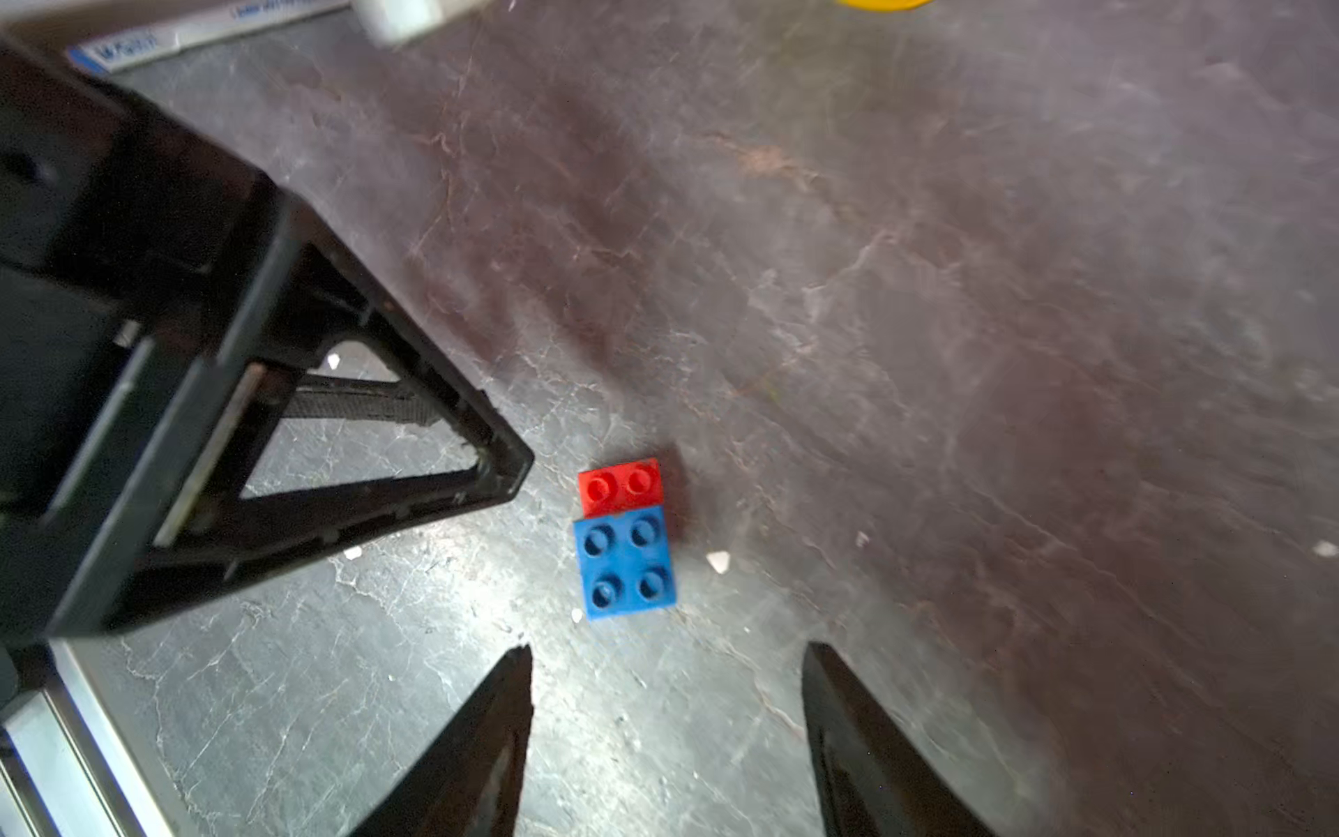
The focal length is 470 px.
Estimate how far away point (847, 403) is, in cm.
20.1
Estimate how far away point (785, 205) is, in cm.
21.2
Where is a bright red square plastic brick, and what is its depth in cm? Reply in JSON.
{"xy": [616, 489], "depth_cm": 18.1}
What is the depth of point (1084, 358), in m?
0.20
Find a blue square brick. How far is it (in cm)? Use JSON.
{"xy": [621, 542], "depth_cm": 16.1}
